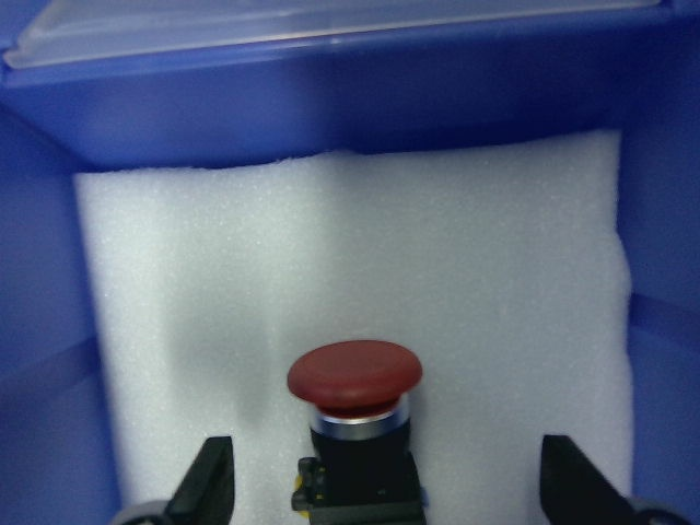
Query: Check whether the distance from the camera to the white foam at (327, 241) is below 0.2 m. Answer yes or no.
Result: Yes
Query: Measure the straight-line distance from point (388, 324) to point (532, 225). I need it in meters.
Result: 0.055
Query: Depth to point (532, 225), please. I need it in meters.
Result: 0.161
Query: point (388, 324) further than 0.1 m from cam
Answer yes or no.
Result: Yes
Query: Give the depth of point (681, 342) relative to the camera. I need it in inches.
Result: 5.5
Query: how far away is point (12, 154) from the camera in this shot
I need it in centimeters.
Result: 13.4
